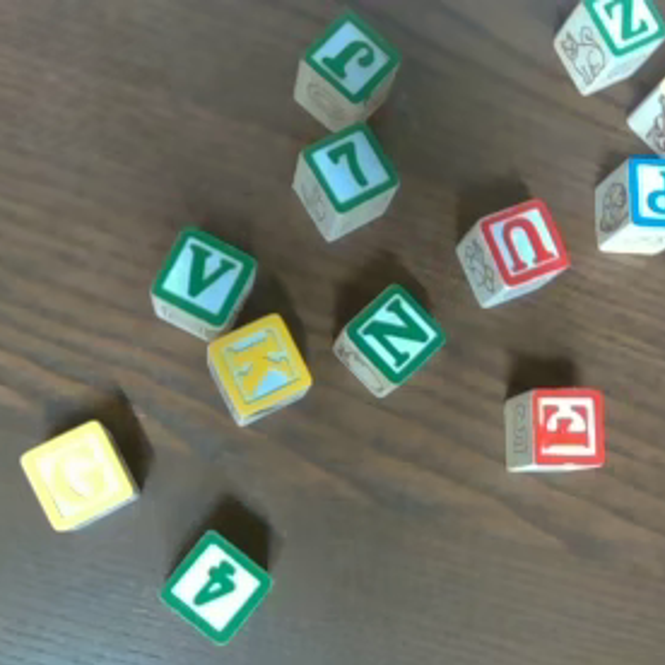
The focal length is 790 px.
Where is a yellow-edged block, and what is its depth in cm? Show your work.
Location: (75, 468)
Edges: (59, 436), (99, 517)
Size in the image = sqrt((99 - 59)^2 + (517 - 436)^2) = 90 px
True size ≈ 3.2 cm
Depth = focal length * true size / size in the image = 790 * 3.2 / 90 = 28.1 cm
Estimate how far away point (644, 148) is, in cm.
35.6
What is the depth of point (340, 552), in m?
0.32
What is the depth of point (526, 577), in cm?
32.5
